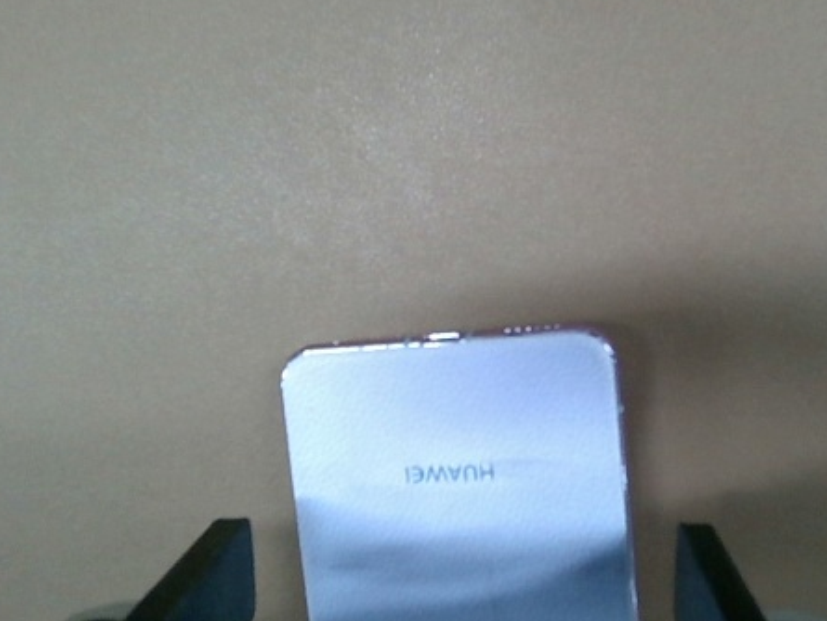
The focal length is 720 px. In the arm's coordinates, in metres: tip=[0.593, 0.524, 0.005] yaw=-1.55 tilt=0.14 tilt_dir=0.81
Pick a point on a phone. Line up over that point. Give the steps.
Phone: pixel (461, 517)
Going straight down, the gripper lands at: (472, 541)
Error right in the picture ≈ 0.000 m
Error up in the picture ≈ 0.009 m
Picture right, in the arm's axes = (cos(yaw), sin(yaw)) = (cos(-1.55), sin(-1.55)) = (0.021, -1.000)
Picture up, in the arm's axes = (-sin(yaw), cos(yaw)) = (1.000, 0.021)
Move = error right * picture right + error up * picture up = 0.000 * (0.021, -1.000) + 0.009 * (1.000, 0.021) = (0.009, 0.000) m
Goal = tip + move = (0.593, 0.524) + (0.009, 0.000) = (0.602, 0.524) m
Length of the move = sqrt(0.009^2 + 0.000^2) = 0.009 m
Lined up before moving (within 0.02 m)? 0.009 < 0.02, so yes
